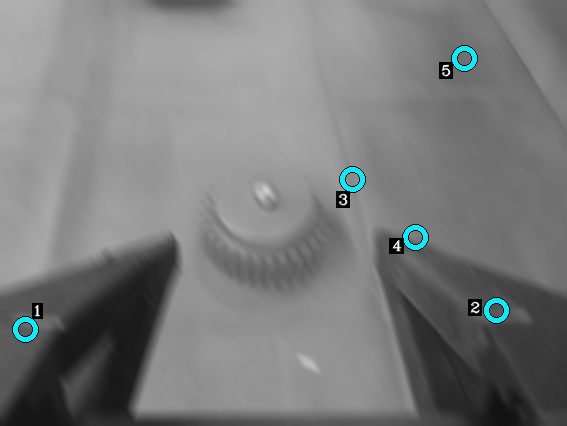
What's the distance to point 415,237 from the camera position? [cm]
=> 44.7
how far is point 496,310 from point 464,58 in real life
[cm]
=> 56.8
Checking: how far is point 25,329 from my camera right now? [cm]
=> 8.6
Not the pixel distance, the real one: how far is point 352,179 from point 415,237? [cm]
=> 7.4
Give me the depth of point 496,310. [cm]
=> 9.4
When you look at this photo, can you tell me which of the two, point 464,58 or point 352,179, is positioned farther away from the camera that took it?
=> point 464,58
